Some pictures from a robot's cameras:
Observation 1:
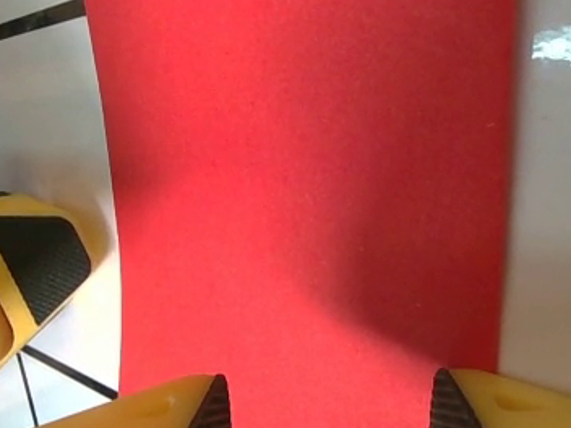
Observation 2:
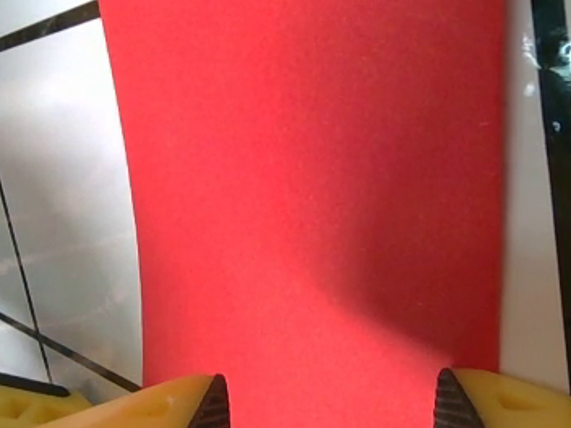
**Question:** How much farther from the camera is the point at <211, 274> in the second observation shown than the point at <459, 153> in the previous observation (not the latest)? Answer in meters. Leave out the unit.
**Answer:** 0.052

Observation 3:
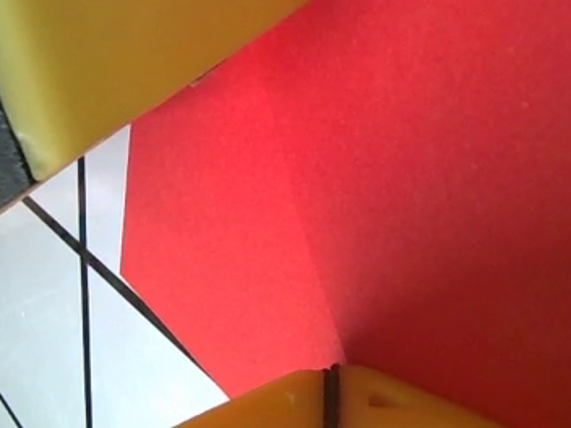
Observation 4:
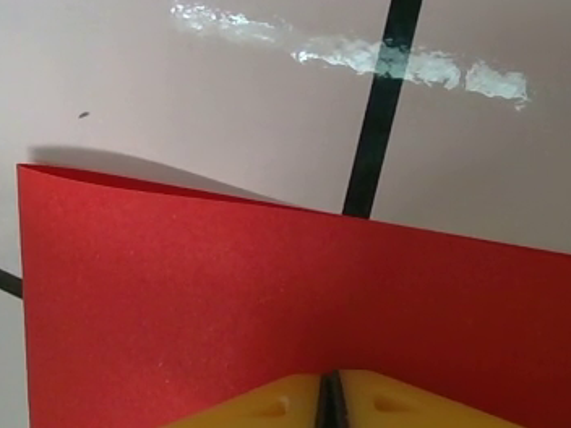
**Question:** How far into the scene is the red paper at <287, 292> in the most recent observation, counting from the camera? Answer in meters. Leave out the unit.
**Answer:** 0.094

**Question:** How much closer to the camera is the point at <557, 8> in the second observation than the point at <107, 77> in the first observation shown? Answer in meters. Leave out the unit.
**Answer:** 0.069

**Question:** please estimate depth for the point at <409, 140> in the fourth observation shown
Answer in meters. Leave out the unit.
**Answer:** 0.082

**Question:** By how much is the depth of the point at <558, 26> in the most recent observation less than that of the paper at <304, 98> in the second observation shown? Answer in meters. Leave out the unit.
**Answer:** 0.027

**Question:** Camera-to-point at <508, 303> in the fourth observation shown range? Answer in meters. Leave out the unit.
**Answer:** 0.081

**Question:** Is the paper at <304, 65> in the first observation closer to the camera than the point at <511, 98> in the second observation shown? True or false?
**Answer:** False.

